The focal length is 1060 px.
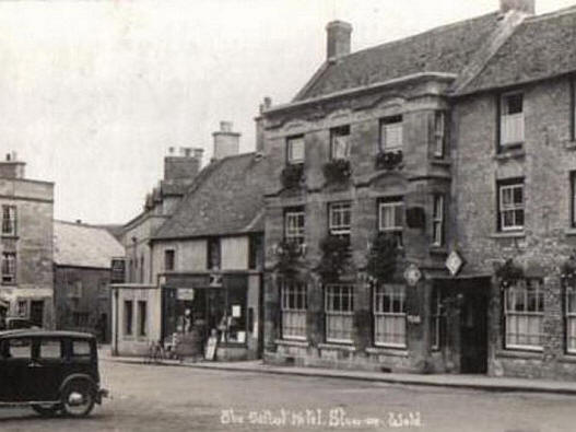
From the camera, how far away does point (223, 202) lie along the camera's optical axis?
127ft

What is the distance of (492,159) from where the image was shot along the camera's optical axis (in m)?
26.1

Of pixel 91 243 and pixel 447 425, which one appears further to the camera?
pixel 91 243

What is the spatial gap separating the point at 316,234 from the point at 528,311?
7.53 meters

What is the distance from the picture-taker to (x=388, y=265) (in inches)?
1087

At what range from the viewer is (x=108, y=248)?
33634 millimetres

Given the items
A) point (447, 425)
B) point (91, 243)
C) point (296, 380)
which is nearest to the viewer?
point (447, 425)

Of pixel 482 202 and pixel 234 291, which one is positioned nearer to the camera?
pixel 482 202

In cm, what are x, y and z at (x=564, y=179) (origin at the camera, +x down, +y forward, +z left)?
(-82, 2410, -632)

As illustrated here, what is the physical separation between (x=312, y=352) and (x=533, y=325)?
7.83 metres

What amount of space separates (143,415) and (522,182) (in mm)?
11617

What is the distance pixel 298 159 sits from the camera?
3109 cm

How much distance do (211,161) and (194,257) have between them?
6346 mm

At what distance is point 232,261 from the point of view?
36301 millimetres

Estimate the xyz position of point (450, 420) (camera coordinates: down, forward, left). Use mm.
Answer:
(3231, 16713, -2574)

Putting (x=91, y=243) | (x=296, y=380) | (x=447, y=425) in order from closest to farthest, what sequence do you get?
(x=447, y=425) < (x=296, y=380) < (x=91, y=243)

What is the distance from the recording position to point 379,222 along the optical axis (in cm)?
2830

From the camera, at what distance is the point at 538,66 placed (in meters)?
24.8

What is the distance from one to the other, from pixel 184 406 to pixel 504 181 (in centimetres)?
1060

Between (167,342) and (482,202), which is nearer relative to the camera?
(482,202)

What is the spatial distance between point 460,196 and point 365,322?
4492 millimetres

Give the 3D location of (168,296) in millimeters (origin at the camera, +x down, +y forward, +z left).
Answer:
(2891, 38010, 4257)

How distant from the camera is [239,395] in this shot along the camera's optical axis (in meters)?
21.4
